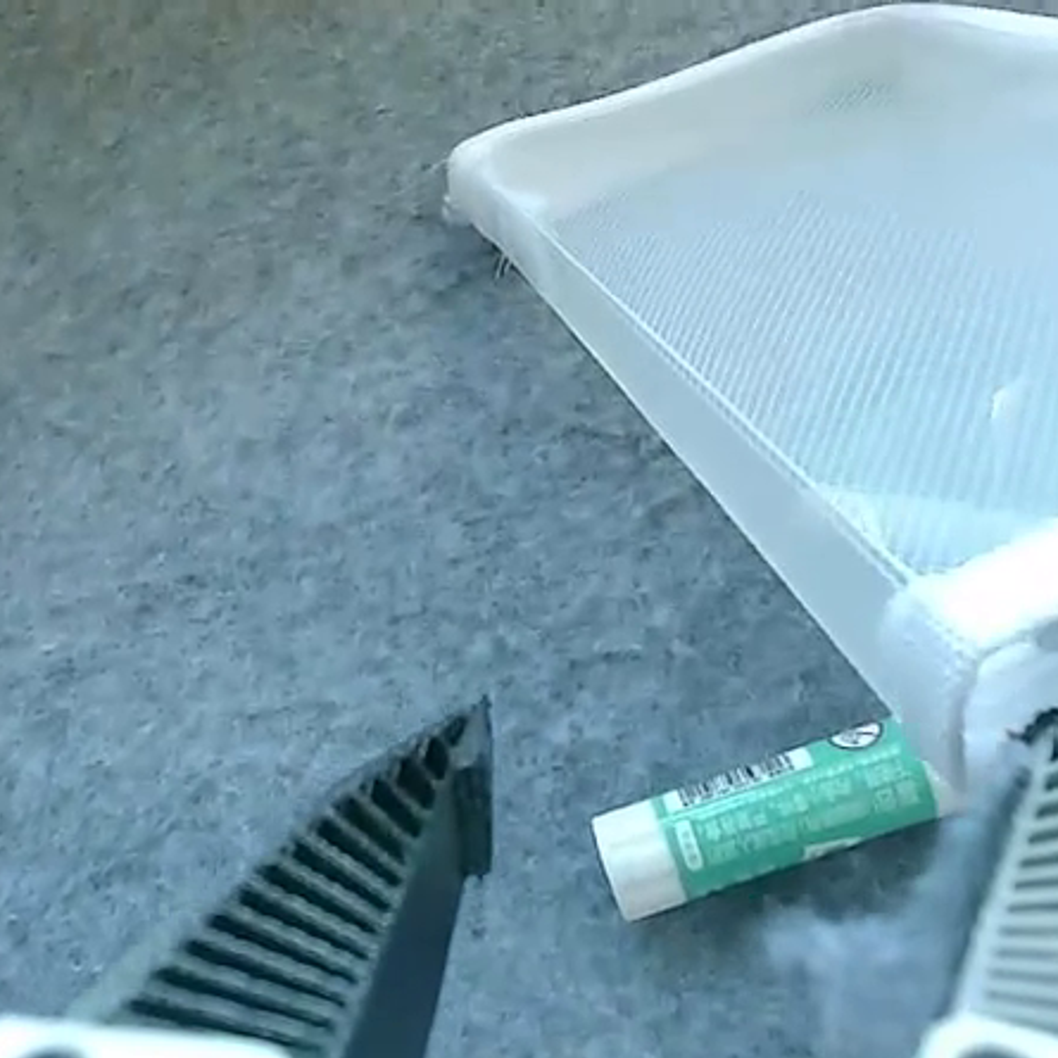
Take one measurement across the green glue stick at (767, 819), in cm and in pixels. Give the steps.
Physical size ≈ 1.9 cm
Edge pixels: (750, 767), (784, 868)
Size in the image = √((784 − 750)² + (868 − 767)²) = 107 px
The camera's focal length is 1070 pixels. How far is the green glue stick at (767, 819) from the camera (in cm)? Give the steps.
Depth = focal length × physical size ÷ size in the image = 1070 × 1.9 ÷ 107 = 19.0 cm
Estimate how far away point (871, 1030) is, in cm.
18.6
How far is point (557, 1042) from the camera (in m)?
0.196
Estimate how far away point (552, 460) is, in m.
0.256
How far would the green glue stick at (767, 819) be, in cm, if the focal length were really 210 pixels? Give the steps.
Depth = focal length × physical size ÷ size in the image = 210 × 1.9 ÷ 107 = 3.7 cm
